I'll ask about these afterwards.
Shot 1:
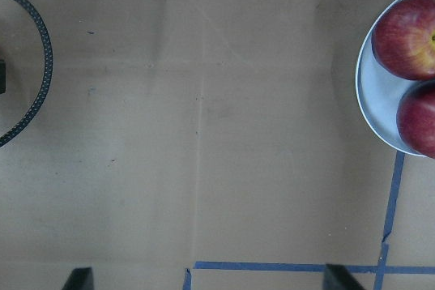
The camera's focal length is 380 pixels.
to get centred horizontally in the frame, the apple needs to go left.
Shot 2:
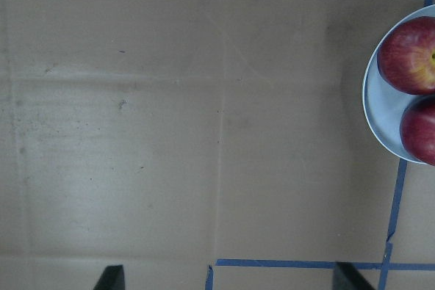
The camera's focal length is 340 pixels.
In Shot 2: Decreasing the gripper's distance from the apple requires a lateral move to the right.
